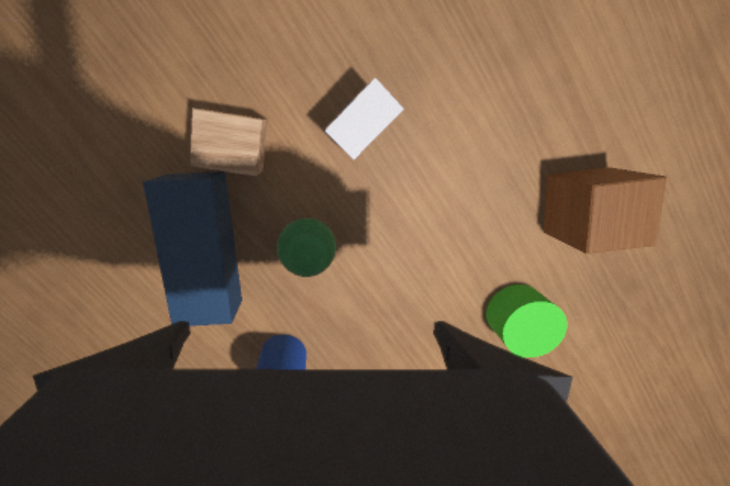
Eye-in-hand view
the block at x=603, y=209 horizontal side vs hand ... Right
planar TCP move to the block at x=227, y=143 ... Left 0.05 metres and up 0.08 metres
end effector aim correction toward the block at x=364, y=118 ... Right 0.03 metres and up 0.09 metres
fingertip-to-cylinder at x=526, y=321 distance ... 0.16 metres
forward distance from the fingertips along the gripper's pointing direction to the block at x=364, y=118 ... 0.06 metres
